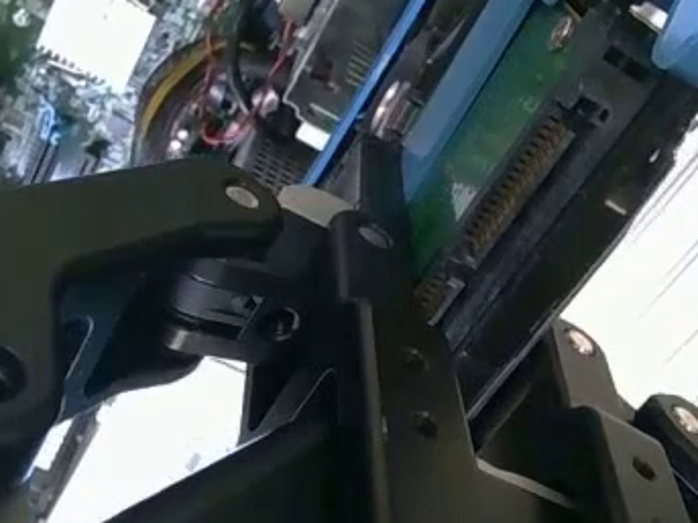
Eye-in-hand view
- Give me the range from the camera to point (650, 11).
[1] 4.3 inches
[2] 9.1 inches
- 1
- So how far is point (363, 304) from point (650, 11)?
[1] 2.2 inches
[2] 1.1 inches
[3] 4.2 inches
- 1
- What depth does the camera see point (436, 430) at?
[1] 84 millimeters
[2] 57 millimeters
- 1
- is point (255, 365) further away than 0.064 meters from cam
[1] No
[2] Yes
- 2
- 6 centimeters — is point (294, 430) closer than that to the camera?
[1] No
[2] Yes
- 1
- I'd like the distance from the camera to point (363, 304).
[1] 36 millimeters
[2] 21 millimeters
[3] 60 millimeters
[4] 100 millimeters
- 4
